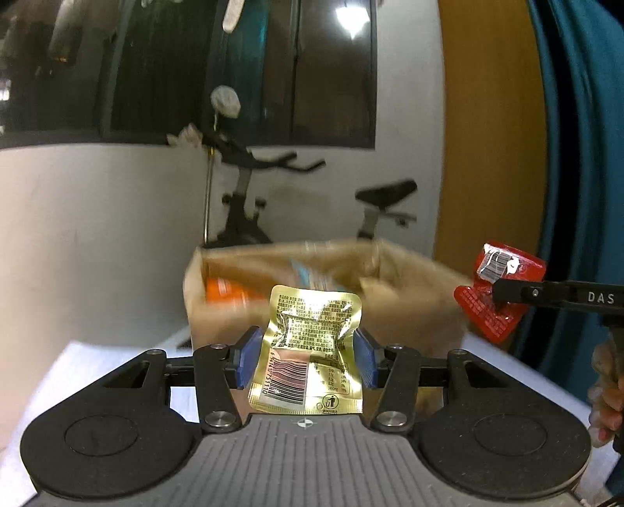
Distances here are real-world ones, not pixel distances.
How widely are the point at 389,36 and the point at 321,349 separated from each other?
1522mm

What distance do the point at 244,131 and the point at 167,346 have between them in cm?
118.3

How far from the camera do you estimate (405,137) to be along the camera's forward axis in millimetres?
1192

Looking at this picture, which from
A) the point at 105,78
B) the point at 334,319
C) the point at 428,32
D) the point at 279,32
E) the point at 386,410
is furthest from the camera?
the point at 279,32

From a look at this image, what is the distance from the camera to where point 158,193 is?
111.0 centimetres

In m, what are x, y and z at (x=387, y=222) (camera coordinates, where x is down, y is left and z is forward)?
(-0.189, -0.366, 1.326)

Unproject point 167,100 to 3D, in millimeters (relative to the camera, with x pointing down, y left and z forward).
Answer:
(-771, 669, 1094)

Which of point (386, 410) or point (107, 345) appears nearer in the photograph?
point (386, 410)

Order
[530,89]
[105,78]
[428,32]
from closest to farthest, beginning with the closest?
[530,89] < [105,78] < [428,32]

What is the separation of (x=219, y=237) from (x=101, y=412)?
1264mm

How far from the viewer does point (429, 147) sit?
1.162m

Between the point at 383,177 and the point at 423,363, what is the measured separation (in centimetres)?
129.9

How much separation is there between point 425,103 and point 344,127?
1.332ft

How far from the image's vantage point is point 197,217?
132.4 cm

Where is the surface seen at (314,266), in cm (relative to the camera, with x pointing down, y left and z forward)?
(0.6, -0.8, 41.7)

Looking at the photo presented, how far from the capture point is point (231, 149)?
108.9 centimetres

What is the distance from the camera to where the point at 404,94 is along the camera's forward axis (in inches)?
44.65

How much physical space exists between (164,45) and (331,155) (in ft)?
3.370

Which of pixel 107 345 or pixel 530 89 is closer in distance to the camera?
pixel 530 89

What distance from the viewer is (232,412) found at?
6.2 cm

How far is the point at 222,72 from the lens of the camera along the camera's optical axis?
130.4 cm

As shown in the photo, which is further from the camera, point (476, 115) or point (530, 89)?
point (476, 115)

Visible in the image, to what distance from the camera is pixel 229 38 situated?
1.264m
